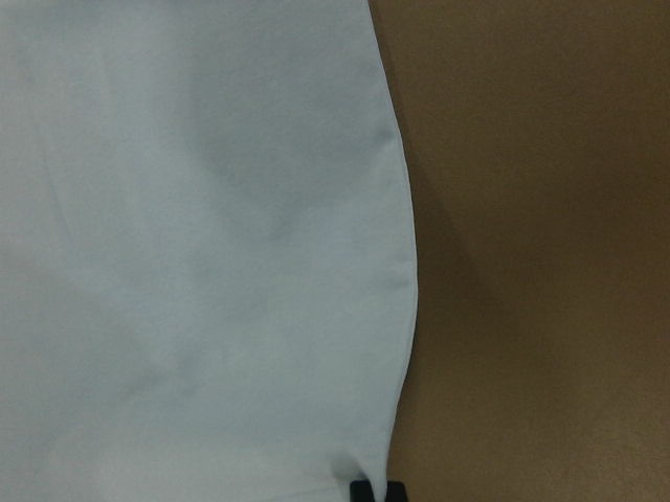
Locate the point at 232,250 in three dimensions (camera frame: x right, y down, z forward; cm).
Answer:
(-5.3, 0.1, 24.7)

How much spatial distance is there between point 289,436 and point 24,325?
174mm

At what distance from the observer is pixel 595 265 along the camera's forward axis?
0.696 ft

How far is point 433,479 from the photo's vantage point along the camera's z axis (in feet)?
0.780

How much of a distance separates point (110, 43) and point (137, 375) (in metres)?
0.178

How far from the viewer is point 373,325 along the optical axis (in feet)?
0.762

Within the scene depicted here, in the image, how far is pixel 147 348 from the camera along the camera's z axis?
0.263m

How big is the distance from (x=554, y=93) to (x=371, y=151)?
3.27 inches

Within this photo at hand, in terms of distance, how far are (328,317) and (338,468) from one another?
6.9 centimetres

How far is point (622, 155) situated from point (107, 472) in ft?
1.020

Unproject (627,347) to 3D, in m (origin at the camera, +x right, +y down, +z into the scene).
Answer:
(0.128, 0.043, 0.212)

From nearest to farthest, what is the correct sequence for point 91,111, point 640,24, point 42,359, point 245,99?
1. point 640,24
2. point 245,99
3. point 91,111
4. point 42,359

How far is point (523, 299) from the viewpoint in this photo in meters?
0.220

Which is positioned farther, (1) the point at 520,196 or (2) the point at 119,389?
(2) the point at 119,389

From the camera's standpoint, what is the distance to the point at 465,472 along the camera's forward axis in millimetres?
234

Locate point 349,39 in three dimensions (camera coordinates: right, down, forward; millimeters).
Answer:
(6, -98, 226)

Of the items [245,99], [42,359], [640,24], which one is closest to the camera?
[640,24]

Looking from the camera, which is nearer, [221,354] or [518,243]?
[518,243]

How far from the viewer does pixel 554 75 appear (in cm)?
20.9

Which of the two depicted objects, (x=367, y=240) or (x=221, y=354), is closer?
(x=367, y=240)

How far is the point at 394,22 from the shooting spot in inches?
8.75

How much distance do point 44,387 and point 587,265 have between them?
0.300 m

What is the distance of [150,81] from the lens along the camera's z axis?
24.9cm
